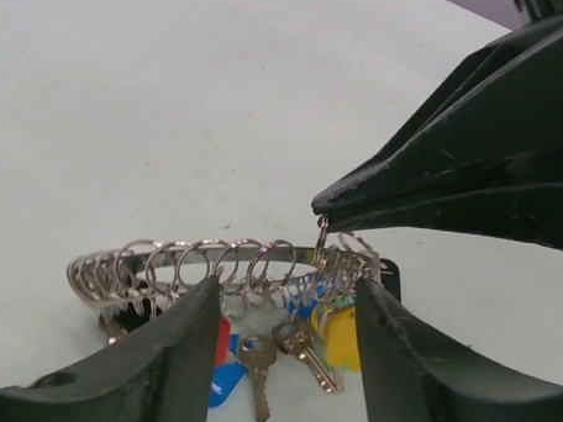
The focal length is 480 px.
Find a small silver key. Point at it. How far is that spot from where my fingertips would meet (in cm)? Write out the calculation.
Where the fingertips would meet: at (285, 289), depth ≈ 14.9 cm
Small silver key: at (258, 357), depth ≈ 28.0 cm
Forward = object depth - fingertip depth = 28.0 - 14.9 = 13.1 cm
Right of the fingertips ≈ -1.7 cm
Down from the fingertips ≈ 5.5 cm
Straight-line distance = √(forward² + right² + down²) = √(13.1² + (-1.7)² + 5.5²) = 14.3 cm
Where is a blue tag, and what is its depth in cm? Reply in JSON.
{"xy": [229, 375], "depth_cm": 27.0}
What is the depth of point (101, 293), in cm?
23.8
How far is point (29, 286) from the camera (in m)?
0.29
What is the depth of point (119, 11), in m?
0.52
